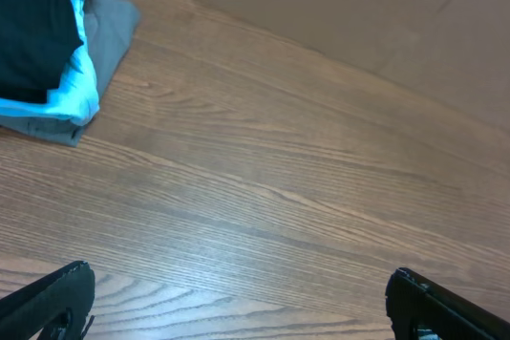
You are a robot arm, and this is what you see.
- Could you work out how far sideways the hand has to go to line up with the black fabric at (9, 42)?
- 8.6 in left, more or less.
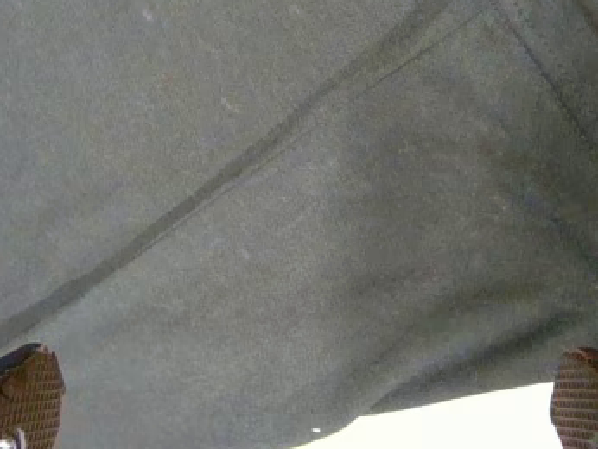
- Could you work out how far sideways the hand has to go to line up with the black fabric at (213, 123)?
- 1.5 in left, more or less.
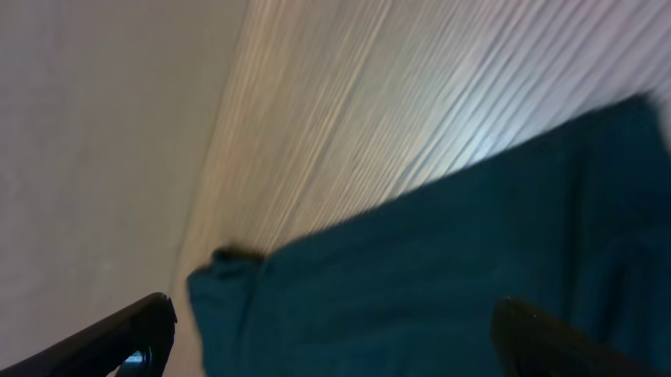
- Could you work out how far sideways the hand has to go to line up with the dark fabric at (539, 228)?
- 5.7 in right, more or less.
